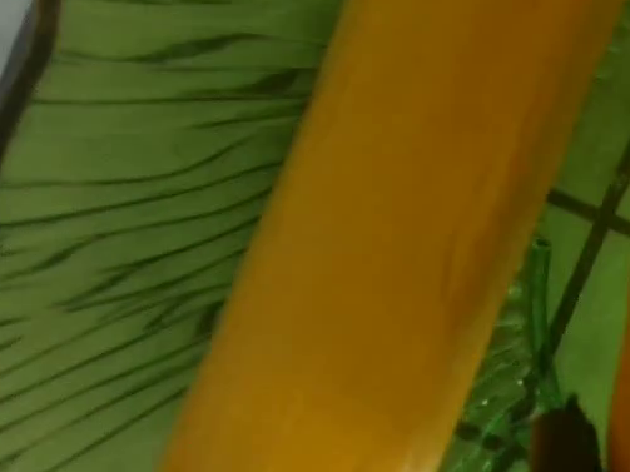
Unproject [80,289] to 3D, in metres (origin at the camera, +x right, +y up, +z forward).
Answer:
(-0.032, -0.007, 0.161)

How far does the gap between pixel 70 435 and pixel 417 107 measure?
66 millimetres

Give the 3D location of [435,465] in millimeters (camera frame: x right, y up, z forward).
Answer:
(15, -29, 143)

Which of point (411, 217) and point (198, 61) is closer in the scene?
point (411, 217)

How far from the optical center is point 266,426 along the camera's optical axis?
0.139m

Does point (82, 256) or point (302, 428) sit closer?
point (302, 428)

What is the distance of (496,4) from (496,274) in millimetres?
34

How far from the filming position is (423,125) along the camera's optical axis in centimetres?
14.1

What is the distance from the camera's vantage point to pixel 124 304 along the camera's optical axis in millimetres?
166

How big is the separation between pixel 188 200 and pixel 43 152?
0.081ft

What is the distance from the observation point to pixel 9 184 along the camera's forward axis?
0.496 ft

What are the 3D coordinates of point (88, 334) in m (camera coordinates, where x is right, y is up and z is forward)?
(-0.031, -0.014, 0.163)

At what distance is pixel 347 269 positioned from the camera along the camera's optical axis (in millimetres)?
141

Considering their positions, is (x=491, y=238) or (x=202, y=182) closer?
(x=491, y=238)

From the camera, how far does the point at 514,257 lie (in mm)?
144

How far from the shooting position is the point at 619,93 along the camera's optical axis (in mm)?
172

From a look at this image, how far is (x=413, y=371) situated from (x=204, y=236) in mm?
48

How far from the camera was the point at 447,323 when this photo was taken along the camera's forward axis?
0.140m

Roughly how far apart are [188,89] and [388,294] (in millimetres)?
47

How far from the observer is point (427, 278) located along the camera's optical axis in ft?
0.459
